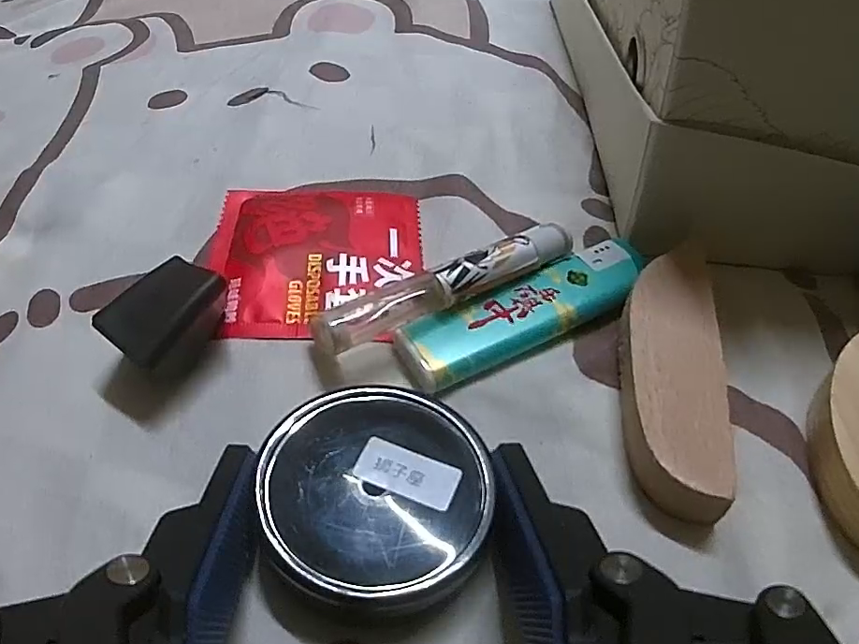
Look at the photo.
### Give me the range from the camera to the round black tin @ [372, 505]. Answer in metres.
Around 0.103 m.

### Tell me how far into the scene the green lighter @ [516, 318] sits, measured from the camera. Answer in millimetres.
I'd estimate 145 mm.

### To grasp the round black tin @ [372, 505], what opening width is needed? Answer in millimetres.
Approximately 45 mm.

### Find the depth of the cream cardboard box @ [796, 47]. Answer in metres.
0.108 m.

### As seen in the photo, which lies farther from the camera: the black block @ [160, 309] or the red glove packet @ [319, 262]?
The red glove packet, I'd say.

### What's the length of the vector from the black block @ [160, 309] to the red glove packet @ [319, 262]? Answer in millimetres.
~51 mm

